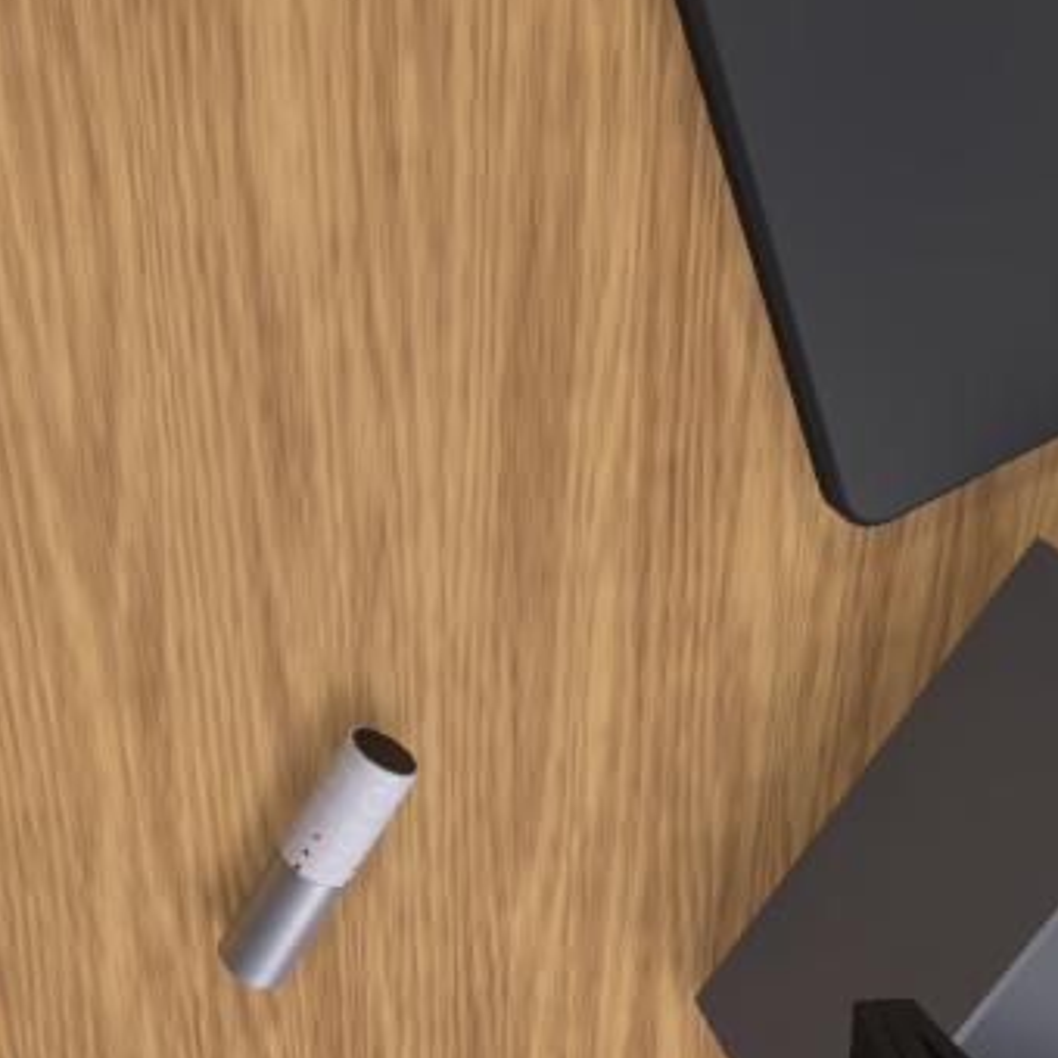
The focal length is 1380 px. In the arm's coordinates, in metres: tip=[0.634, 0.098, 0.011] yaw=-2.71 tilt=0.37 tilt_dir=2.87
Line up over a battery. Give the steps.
Battery: pixel (315, 857)
Spot straight below the gripper: (289, 608)
Gap right in the image ≈ 0.000 m
Gap up in the image ≈ -0.043 m
Image right, in the arm's axes = (cos(yaw), sin(yaw)) = (cos(-2.71), sin(-2.71)) = (-0.908, -0.418)
Image up, in the arm's axes = (-sin(yaw), cos(yaw)) = (0.418, -0.908)
Move = gap right · image right + gap up · image up = 0.000 · (-0.908, -0.418) + (-0.043) · (0.418, -0.908) = (-0.018, 0.039) m
Goal = tip + move = (0.634, 0.098) + (-0.018, 0.039) = (0.616, 0.137) m
Length of the move = √((-0.018)² + 0.039²) = 0.043 m
Lined up to begin with (within 0.02 m)? 0.043 ≥ 0.02, so no
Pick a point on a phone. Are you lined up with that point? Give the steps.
Phone: pixel (922, 132)
Spot straight below the gripper: (289, 608)
Gap right in the image ≈ 0.105 m
Gap up in the image ≈ 0.075 m
Image right, in the arm's axes = (cos(yaw), sin(yaw)) = (cos(-2.71), sin(-2.71)) = (-0.908, -0.418)
Image up, in the arm's axes = (-sin(yaw), cos(yaw)) = (0.418, -0.908)
Move = gap right · image right + gap up · image up = 0.105 · (-0.908, -0.418) + 0.075 · (0.418, -0.908) = (-0.064, -0.112) m
Goal = tip + move = (0.634, 0.098) + (-0.064, -0.112) = (0.570, -0.014) m
Length of the move = √((-0.064)² + (-0.112)²) = 0.129 m
Lined up (within 0.02 m)? 0.129 ≥ 0.02, so no
